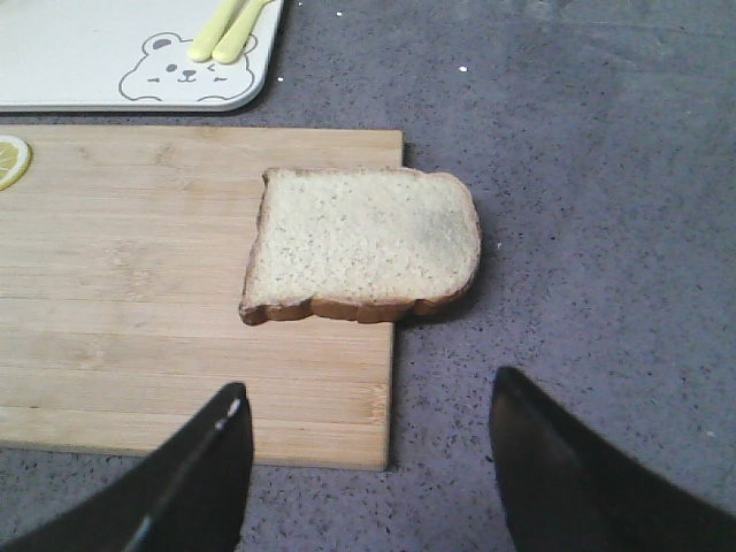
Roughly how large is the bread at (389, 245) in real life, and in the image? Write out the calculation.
Physical size ~ 13.6 cm
Edge pixels: (252, 247), (480, 245)
Apparent size = sqrt((480 - 252)**2 + (247 - 245)**2) = 228 px
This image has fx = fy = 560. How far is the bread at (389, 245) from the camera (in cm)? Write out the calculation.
Distance = focal length * physical size / apparent size = 560 * 13.6 / 228 = 33.4 cm
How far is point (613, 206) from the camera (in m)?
0.384
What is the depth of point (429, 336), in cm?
33.8
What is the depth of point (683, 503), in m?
0.070
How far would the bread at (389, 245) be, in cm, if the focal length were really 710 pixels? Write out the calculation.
Distance = focal length * physical size / apparent size = 710 * 13.6 / 228 = 42.4 cm
